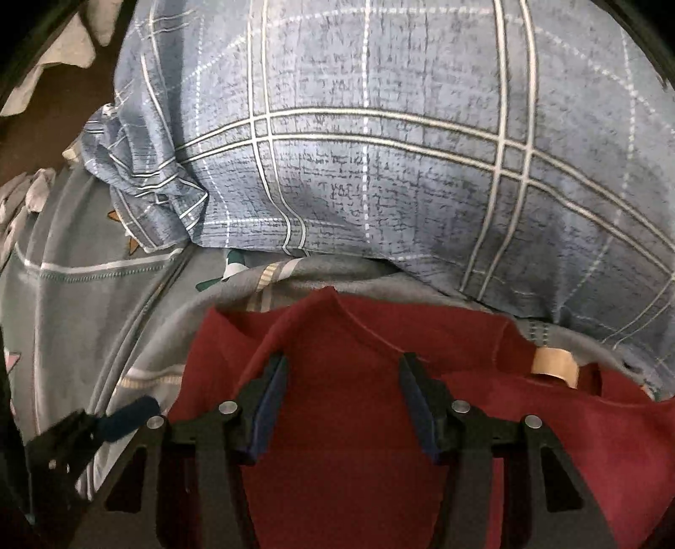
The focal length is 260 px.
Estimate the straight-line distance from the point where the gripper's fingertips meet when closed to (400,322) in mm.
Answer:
36

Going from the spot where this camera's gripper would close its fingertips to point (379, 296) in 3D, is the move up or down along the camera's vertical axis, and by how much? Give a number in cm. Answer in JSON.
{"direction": "up", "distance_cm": 3.0}

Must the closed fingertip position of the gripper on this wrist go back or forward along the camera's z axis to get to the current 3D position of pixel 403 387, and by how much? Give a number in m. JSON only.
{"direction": "back", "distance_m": 0.027}

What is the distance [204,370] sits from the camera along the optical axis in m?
0.12

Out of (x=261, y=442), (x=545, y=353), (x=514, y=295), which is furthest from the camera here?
(x=514, y=295)

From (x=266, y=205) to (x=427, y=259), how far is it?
12.2 cm

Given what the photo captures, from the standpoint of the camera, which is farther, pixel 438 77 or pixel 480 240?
pixel 480 240

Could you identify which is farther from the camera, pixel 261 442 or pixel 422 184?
pixel 422 184

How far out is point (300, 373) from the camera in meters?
0.12

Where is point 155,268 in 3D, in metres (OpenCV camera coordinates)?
(-0.184, -0.018, 0.209)

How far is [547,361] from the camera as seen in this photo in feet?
0.38

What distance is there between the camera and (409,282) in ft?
0.54

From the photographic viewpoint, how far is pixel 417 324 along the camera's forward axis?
13.6 centimetres

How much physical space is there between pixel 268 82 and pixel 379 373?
0.18m

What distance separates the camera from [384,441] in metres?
0.10

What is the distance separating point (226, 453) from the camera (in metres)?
0.05

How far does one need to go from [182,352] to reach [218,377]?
66 millimetres

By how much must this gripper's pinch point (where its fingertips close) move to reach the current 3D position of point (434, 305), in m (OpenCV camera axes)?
(0.053, -0.026, 0.014)

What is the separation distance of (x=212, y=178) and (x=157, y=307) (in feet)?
0.42

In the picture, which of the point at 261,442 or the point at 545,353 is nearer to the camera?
the point at 261,442

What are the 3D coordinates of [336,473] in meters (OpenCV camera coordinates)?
(-0.002, 0.077, 0.087)

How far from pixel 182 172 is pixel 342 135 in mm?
168

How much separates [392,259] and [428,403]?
10.3 centimetres

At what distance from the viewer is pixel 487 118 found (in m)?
0.09

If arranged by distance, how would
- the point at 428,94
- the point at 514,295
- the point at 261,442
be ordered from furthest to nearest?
the point at 514,295 → the point at 428,94 → the point at 261,442

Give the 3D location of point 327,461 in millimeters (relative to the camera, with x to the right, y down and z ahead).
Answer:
(-6, 73, 91)

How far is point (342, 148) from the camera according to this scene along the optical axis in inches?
5.08
